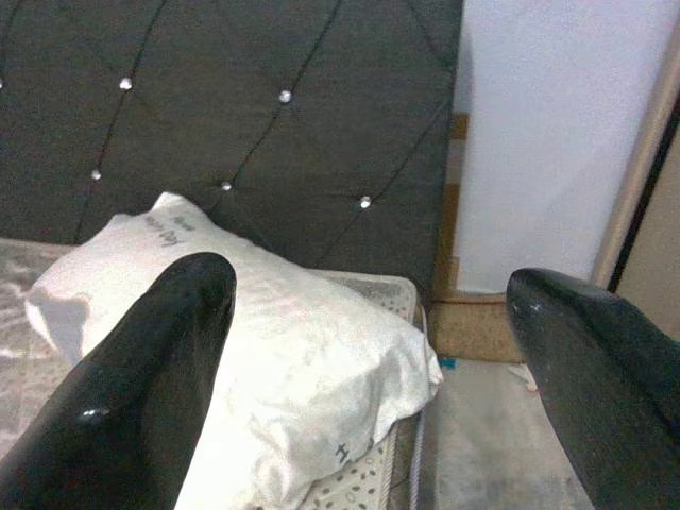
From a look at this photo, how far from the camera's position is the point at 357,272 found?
0.852 m

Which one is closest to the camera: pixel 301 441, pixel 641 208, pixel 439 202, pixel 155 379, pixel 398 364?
pixel 155 379

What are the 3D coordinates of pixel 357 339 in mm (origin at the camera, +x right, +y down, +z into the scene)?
(14, 99, 505)

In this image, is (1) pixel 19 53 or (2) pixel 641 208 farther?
(2) pixel 641 208

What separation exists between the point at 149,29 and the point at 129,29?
36mm

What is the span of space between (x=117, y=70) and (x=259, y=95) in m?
0.254

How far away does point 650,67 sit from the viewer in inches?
37.13

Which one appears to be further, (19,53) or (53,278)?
(19,53)

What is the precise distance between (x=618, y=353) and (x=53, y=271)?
0.732 meters

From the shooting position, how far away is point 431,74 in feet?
2.135

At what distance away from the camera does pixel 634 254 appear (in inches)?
40.61

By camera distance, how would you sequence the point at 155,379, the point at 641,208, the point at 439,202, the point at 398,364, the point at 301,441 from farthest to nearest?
the point at 641,208 → the point at 439,202 → the point at 398,364 → the point at 301,441 → the point at 155,379

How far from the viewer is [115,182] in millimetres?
848

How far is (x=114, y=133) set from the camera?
2.611 feet

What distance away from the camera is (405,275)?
83.3 centimetres

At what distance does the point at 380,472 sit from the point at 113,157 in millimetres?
728

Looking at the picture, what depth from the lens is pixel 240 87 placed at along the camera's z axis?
714 mm

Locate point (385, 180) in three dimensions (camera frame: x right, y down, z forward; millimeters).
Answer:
(68, -130, 751)

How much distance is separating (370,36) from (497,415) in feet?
2.759

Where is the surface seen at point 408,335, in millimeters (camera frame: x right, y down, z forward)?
(77, 98, 530)

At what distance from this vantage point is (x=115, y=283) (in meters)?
0.559

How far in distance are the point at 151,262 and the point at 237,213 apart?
0.276m

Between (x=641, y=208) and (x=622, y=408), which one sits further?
(x=641, y=208)
